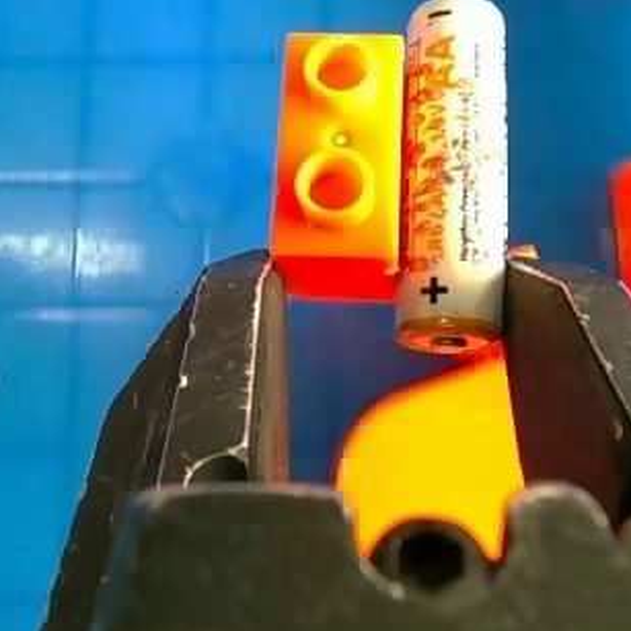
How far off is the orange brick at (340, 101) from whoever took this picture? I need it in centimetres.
10.2 cm
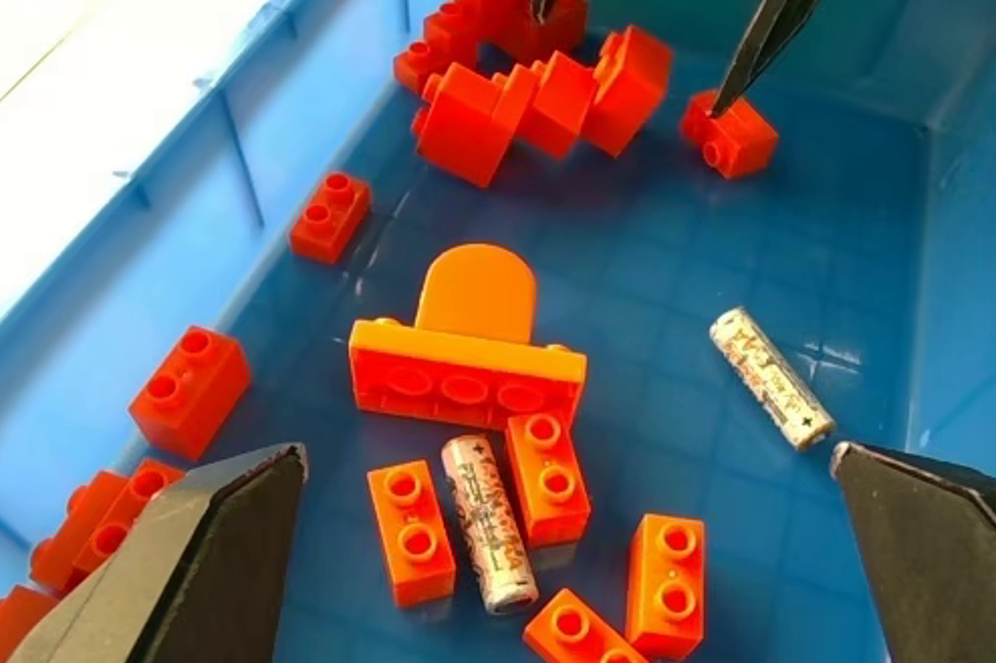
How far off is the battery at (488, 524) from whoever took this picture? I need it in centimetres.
19.2 cm
